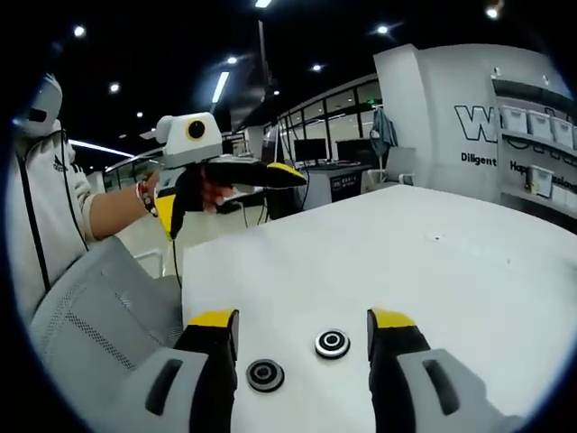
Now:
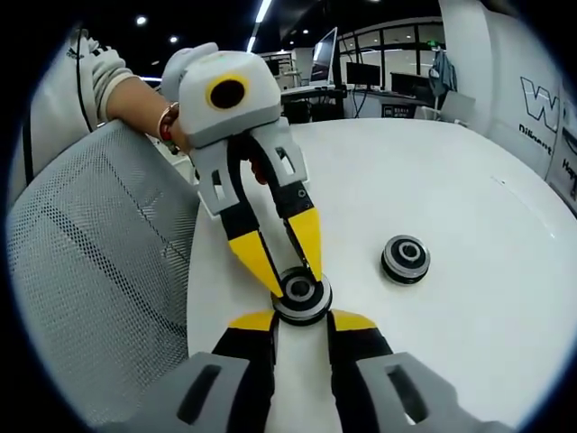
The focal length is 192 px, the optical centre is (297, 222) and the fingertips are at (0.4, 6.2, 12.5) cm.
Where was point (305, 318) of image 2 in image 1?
[267, 387]
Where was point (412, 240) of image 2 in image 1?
[335, 331]
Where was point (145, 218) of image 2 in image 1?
[145, 328]
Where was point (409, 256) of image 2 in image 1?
[332, 343]
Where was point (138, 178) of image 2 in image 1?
[133, 295]
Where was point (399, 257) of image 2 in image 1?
[325, 345]
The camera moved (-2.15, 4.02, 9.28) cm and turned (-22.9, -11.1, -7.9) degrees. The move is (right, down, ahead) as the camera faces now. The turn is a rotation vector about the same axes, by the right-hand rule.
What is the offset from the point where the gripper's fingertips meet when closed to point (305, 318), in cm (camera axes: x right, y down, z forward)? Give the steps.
Match in image 1: (267, 387)
Lens distortion: too large to triangulate
Depth ≈ 11.1 cm
Right of the camera ≈ 0.5 cm
Down from the camera ≈ 6.1 cm
From the fingertips = (right, down, depth) - fingertips = (0.5, 6.1, 11.1) - (0.4, 6.2, 12.5) = (0.1, -0.1, -1.4) cm
Between the fingers? yes
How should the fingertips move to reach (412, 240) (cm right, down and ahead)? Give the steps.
Match in image 1: (335, 331)
Lens distortion: too large to triangulate
Depth ≈ 14.2 cm
Right of the camera ≈ 9.8 cm
Down from the camera ≈ 1.6 cm
From the fingertips = (right, down, depth) - fingertips = (9.8, 1.6, 14.2) - (0.4, 6.2, 12.5) = (9.4, -4.6, 1.7) cm
Between the fingers? no
